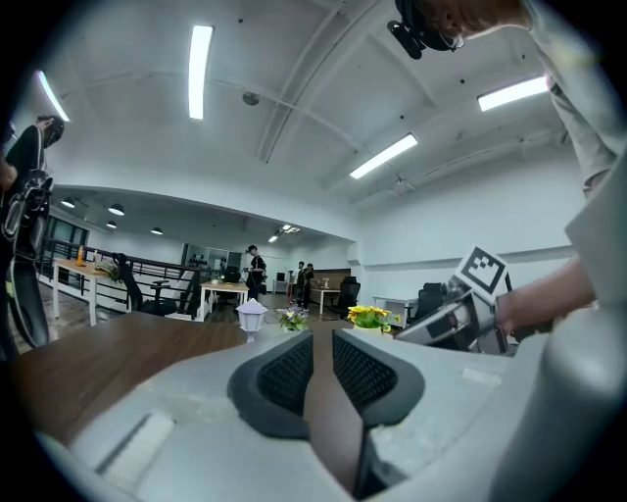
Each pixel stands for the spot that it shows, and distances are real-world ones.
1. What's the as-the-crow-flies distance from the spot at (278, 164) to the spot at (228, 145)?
Approximately 3.7 ft.
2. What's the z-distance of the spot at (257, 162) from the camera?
8.8 ft or so.
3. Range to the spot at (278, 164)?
Approximately 9.5 ft.
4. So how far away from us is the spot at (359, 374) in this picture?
Close to 0.2 ft.
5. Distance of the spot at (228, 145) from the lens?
Depth: 7.7 ft.
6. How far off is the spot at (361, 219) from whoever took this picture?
Maybe 12.8 ft.
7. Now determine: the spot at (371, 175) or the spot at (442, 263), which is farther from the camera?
It would be the spot at (371, 175).
